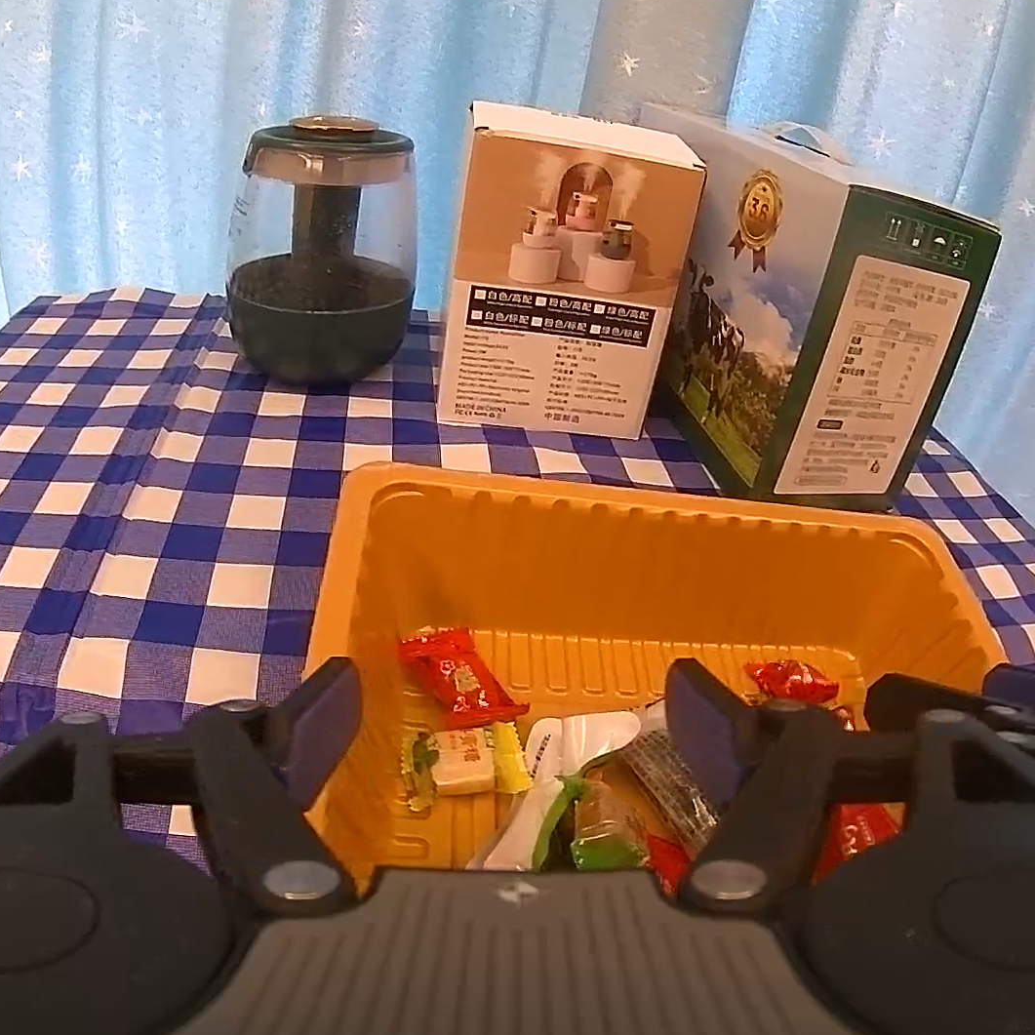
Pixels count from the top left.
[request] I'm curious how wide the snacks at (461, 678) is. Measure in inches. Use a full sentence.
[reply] A grasp on the snacks at (461, 678) requires a jaw opening of about 0.9 inches.
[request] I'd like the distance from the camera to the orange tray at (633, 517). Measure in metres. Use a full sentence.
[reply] Looking through the camera, the orange tray at (633, 517) is about 0.289 metres away.
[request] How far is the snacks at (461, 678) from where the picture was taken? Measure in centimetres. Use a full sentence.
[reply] From the viewpoint of this photo, the snacks at (461, 678) is 26.5 centimetres away.
